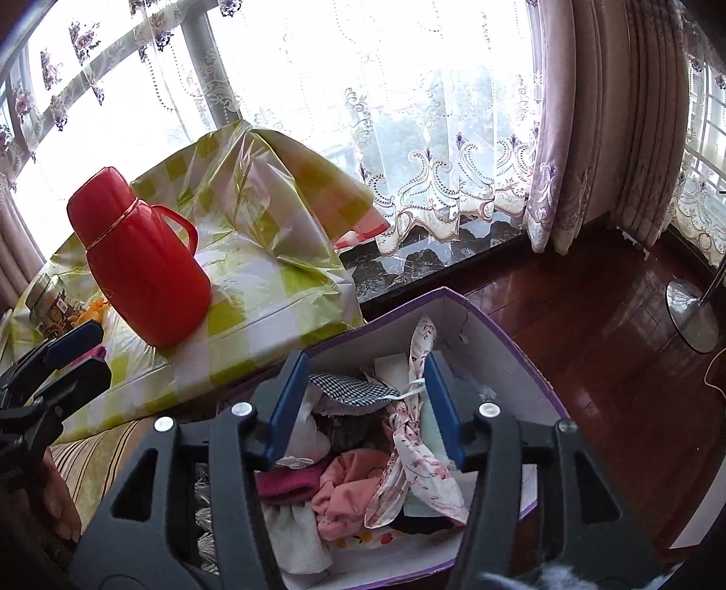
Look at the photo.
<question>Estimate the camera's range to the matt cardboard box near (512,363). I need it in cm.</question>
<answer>24.8 cm</answer>
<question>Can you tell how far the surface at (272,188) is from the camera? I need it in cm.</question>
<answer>34.4 cm</answer>
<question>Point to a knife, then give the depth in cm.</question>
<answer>no knife in view</answer>
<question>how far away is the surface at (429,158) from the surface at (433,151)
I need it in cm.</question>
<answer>2.4 cm</answer>
